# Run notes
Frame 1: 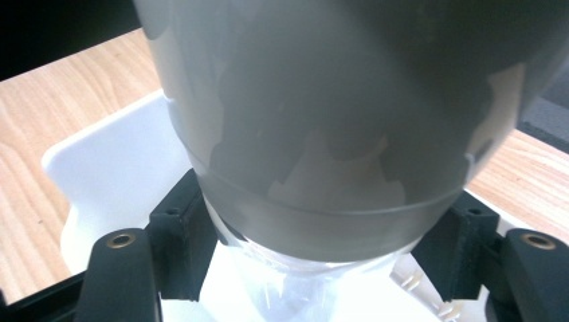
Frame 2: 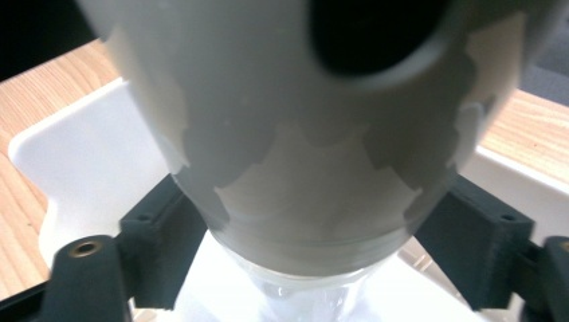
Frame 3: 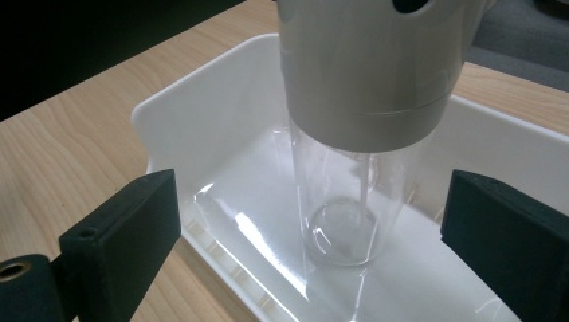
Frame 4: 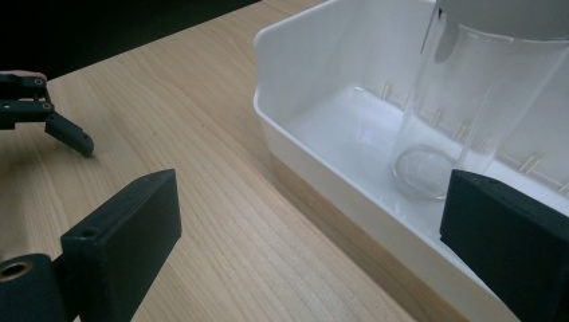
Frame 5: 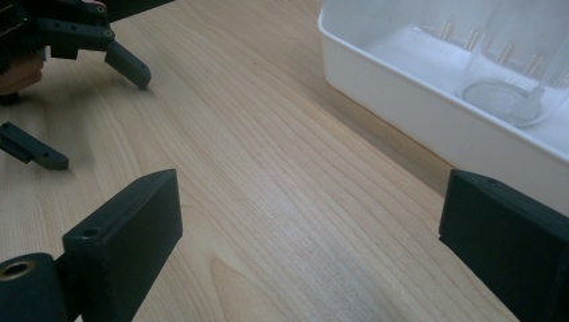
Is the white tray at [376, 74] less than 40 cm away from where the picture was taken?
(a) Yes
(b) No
a
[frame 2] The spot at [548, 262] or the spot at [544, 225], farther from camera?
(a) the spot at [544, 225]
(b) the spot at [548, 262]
a
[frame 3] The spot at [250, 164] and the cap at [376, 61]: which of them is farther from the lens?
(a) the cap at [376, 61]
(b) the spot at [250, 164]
b
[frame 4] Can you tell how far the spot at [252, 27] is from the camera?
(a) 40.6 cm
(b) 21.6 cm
a
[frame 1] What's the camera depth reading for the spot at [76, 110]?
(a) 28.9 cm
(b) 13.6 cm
a
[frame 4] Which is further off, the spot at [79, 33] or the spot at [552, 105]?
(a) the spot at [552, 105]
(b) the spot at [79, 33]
b
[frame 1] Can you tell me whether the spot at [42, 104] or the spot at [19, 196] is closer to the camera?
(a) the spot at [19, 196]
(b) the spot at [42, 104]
a
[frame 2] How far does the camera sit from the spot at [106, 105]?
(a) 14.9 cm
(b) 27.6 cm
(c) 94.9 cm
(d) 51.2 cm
a
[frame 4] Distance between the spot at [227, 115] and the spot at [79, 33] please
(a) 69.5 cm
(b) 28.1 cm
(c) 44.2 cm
b
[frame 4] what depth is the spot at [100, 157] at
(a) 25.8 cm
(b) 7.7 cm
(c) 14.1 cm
a
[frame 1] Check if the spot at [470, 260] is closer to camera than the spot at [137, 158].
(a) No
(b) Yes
b
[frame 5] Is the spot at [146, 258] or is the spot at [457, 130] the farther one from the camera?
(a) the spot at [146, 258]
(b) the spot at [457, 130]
b
